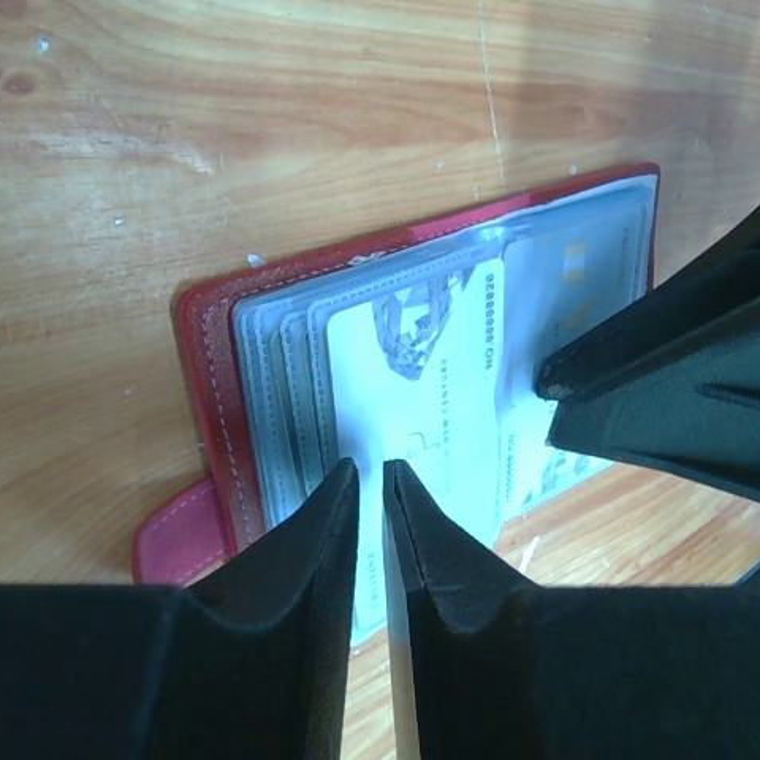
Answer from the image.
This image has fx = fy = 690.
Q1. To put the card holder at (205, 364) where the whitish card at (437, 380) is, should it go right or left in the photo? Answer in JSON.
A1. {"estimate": "right"}

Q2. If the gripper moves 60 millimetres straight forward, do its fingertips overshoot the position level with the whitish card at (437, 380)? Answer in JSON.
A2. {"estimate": true}

